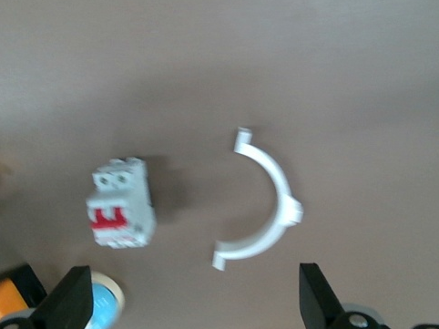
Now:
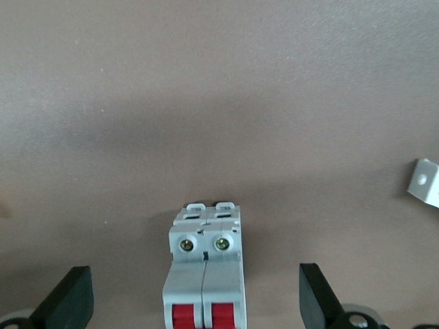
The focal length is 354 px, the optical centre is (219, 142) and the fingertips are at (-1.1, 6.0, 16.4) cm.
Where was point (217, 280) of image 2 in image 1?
[117, 196]
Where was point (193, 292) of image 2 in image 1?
[102, 200]
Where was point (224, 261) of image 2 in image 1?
[123, 188]
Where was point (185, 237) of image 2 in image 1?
[102, 176]
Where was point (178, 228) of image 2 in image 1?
[100, 172]
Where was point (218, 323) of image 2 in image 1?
[117, 216]
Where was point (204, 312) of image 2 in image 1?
[110, 212]
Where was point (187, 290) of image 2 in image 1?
[99, 199]
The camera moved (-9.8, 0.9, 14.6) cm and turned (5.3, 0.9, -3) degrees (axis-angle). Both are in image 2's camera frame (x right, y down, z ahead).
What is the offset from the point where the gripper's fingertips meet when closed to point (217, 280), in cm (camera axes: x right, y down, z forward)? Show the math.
Match in image 1: (117, 196)
Lens distortion: small
Corrected for the turn = (117, 196) rotated by (-5.3, -0.9, 3) degrees = (105, 225)
Disparity in x = 105 − 217 = -112 px
Pixels from centre = 105 − 219 = -114 px
Depth = (focal length × move right − pixels from centre × move ahead) / disparity = (354 × (-9.8) − (-114) × 14.6) / (-112) = (-3469.2 − (-1664.4)) / (-112) = -1804.8 / (-112) = 16.1 cm
Right of the camera = (x − centre x) × depth / focal length = (217 − 219) × 16.1 / 354 = -0.1 cm
Down from the camera = (y − centre y) × depth / focal length = (280 − 142) × 16.1 / 354 = 6.3 cm
Offset = (right, down, depth) − fingertips = (-0.1, 6.3, 16.1) − (-1.1, 6.0, 16.4) = (1.0, 0.3, -0.3) cm
If I closed now, would that point be between the fingertips? yes
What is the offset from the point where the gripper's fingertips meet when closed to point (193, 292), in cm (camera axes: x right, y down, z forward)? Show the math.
Match in image 1: (102, 200)
Lens distortion: small
Corrected for the turn = (102, 200) rotated by (-5.3, -0.9, 3) degrees = (90, 228)
Disparity in x = 90 − 193 = -103 px
Pixels from centre = 90 − 219 = -129 px
Depth = (focal length × move right − pixels from centre × move ahead) / disparity = (354 × (-9.8) − (-129) × 14.6) / (-103) = (-3469.2 − (-1883.4)) / (-103) = -1585.8 / (-103) = 15.4 cm
Right of the camera = (x − centre x) × depth / focal length = (193 − 219) × 15.4 / 354 = -1.1 cm
Down from the camera = (y − centre y) × depth / focal length = (292 − 142) × 15.4 / 354 = 6.5 cm
Offset = (right, down, depth) − fingertips = (-1.1, 6.5, 15.4) − (-1.1, 6.0, 16.4) = (0.0, 0.5, -1.0) cm
If I closed now, would that point be between the fingertips? yes
